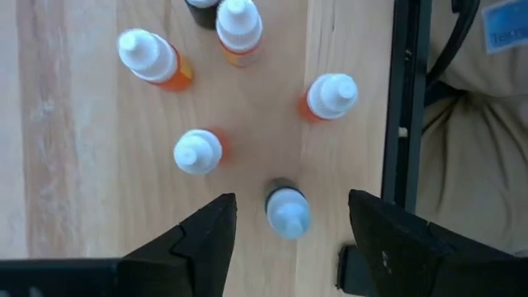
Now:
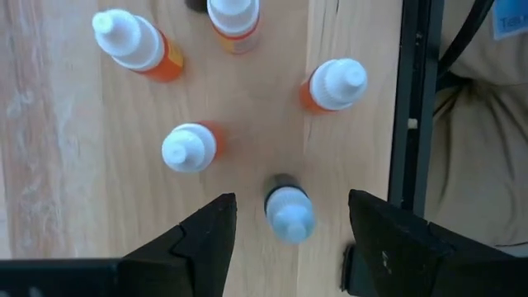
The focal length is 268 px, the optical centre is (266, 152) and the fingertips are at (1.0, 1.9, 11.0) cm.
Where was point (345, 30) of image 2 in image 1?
[340, 47]
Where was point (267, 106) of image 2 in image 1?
[268, 115]
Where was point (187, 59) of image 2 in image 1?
[196, 72]
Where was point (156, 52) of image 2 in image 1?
[170, 66]
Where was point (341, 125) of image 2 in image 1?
[335, 133]
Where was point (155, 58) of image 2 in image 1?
[169, 72]
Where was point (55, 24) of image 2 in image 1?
[78, 37]
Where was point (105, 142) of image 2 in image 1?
[118, 146]
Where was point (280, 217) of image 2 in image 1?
[279, 216]
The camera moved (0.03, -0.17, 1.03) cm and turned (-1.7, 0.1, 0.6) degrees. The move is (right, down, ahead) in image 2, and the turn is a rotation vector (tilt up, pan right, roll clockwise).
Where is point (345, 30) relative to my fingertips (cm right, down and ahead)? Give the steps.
In image 1: (340, 47)
Lens distortion: small
Corrected for the turn = (340, 47) rotated by (1.7, -0.1, -0.6) degrees = (339, 37)
Disparity in y = 37 − 30 = 7 px, too small to triangulate
Estimated depth ≈ 12.1 cm
Right of the camera = (x − centre x) × depth / focal length = (345 − 266) × 12.1 / 268 = 3.6 cm
Down from the camera = (y − centre y) × depth / focal length = (30 − 152) × 12.1 / 268 = -5.5 cm
Offset = (right, down, depth) − fingertips = (3.6, -5.5, 12.1) − (1.0, 1.9, 11.0) = (2.6, -7.4, 1.1) cm
Between the fingers? no
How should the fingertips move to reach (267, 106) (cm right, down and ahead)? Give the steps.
In image 1: (268, 115)
Lens distortion: small
Corrected for the turn = (268, 115) rotated by (1.7, -0.1, -0.6) degrees = (267, 107)
Disparity in y = 107 − 106 = 1 px, too small to triangulate
Estimated depth ≈ 12.4 cm
Right of the camera = (x − centre x) × depth / focal length = (267 − 266) × 12.4 / 268 = 0.0 cm
Down from the camera = (y − centre y) × depth / focal length = (106 − 152) × 12.4 / 268 = -2.1 cm
Offset = (right, down, depth) − fingertips = (0.0, -2.1, 12.4) − (1.0, 1.9, 11.0) = (-1.0, -4.0, 1.4) cm
Between the fingers? no
